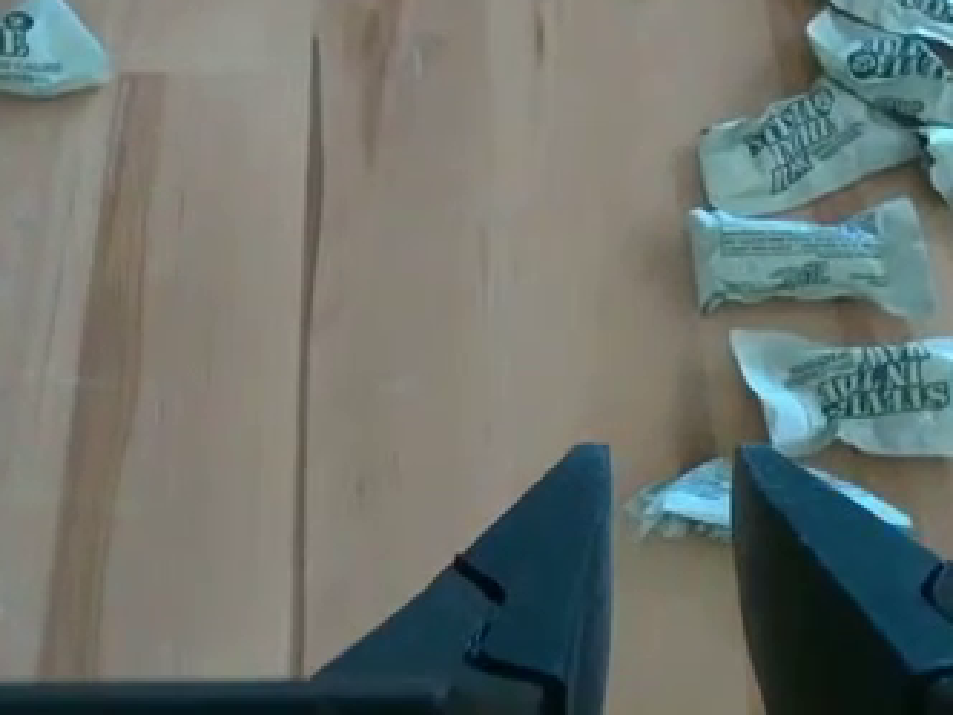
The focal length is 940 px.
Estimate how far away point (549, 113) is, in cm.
22.9
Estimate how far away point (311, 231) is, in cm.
20.8
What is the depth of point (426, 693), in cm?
3.5
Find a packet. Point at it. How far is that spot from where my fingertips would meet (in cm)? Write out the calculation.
Where the fingertips would meet: at (693, 496), depth ≈ 10.9 cm
Packet: at (879, 397), depth ≈ 20.4 cm
Forward = object depth − fingertip depth = 20.4 − 10.9 = 9.5 cm
Right of the fingertips ≈ 5.0 cm
Down from the fingertips ≈ -0.5 cm
Straight-line distance = √(forward² + right² + down²) = √(9.5² + 5.0² + (-0.5)²) = 10.7 cm
